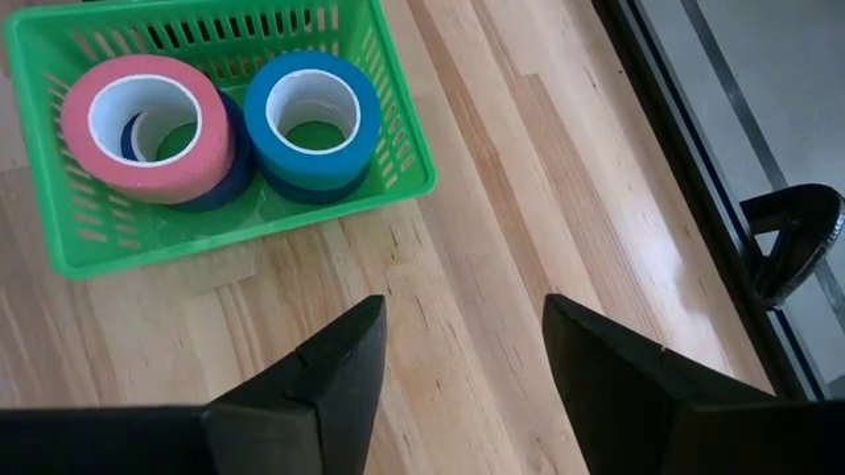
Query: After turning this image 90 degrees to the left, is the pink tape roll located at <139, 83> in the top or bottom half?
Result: Bottom.
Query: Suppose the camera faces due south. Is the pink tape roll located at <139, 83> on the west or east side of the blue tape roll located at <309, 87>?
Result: East.
